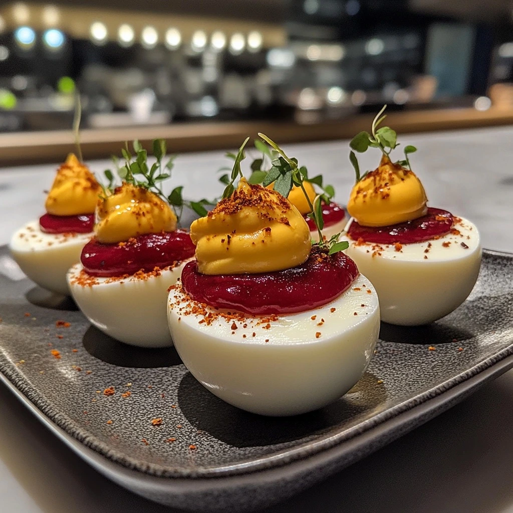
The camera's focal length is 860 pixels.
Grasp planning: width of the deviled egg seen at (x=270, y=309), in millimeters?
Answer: 48 mm
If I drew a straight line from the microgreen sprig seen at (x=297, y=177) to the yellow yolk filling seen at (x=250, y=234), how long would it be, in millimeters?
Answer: 20 mm
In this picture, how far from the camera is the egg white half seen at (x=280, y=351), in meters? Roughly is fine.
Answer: 0.17 m
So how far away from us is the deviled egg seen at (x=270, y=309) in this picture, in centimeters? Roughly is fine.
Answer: 18 cm
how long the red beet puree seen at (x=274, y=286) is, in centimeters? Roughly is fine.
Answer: 4 cm
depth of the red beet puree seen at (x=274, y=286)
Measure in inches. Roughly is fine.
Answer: 7 in
